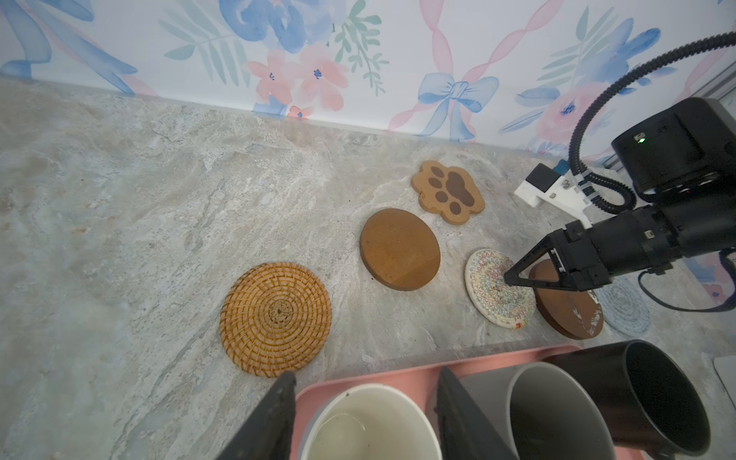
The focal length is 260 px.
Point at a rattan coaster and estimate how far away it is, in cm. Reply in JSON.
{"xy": [277, 309], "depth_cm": 26.2}
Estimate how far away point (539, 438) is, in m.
0.212
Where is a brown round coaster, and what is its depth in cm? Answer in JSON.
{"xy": [400, 248], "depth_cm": 33.2}
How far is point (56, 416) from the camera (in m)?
0.192
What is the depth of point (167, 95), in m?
0.384
